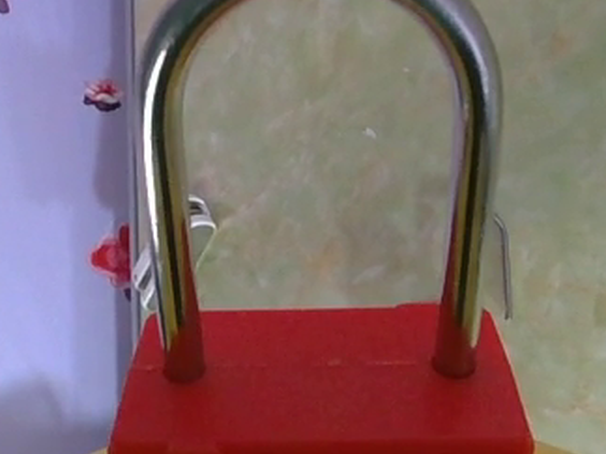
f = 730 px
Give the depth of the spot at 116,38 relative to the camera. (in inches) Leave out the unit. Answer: 31.7
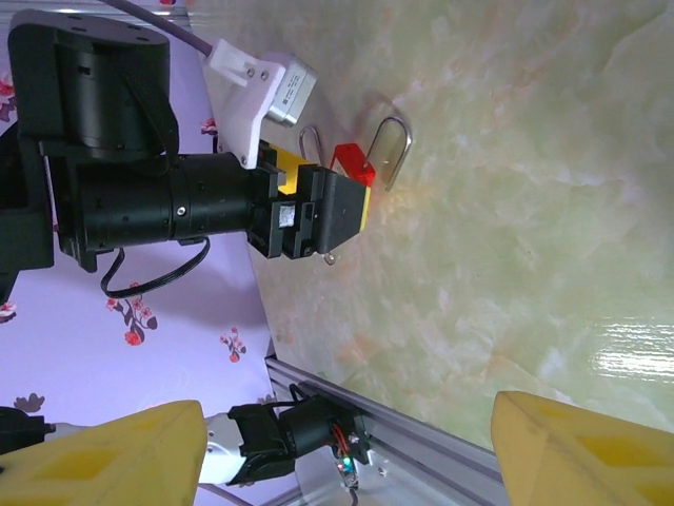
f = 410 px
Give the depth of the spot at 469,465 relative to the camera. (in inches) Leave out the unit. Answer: 12.3
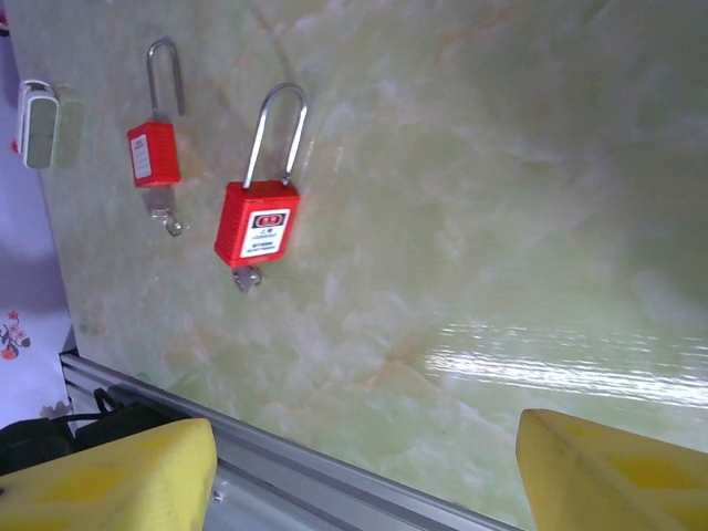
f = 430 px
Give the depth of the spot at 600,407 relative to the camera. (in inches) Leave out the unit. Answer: 6.5
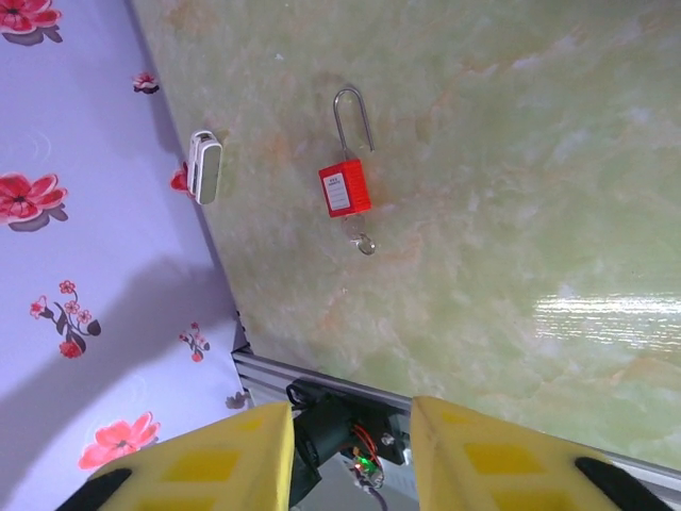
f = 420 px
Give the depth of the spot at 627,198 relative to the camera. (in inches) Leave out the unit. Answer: 8.7
